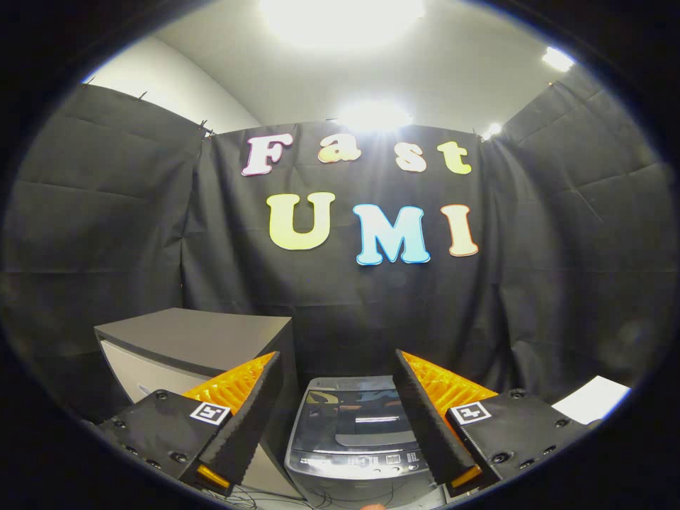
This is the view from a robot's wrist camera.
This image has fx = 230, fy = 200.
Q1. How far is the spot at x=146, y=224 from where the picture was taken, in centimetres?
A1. roughly 76.4 cm

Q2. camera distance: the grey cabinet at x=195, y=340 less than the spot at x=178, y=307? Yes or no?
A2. yes

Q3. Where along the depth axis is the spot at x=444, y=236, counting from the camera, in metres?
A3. roughly 1.031 m

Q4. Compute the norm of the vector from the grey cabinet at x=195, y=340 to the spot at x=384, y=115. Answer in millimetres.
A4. roughly 3019 mm

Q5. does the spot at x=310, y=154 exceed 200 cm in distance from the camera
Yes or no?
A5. no

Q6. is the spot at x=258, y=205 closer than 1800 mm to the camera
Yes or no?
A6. yes

